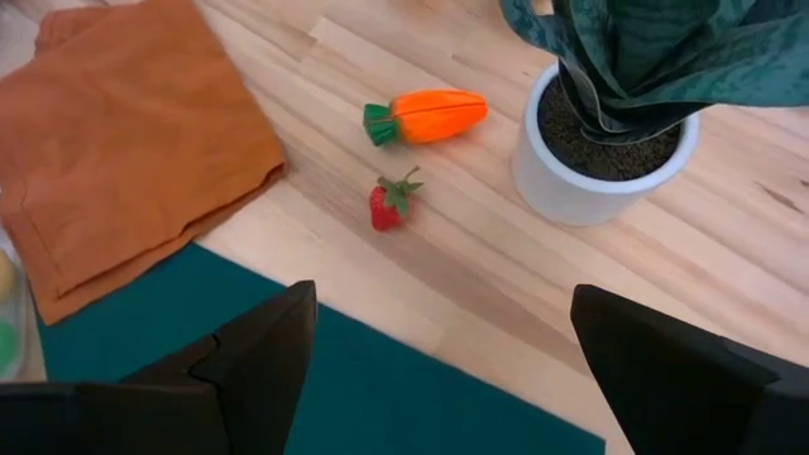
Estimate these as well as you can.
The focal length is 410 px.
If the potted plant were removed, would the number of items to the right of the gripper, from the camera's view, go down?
yes
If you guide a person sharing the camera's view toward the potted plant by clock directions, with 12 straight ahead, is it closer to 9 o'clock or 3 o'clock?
3 o'clock
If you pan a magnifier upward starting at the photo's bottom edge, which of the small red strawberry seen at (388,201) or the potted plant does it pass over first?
the small red strawberry
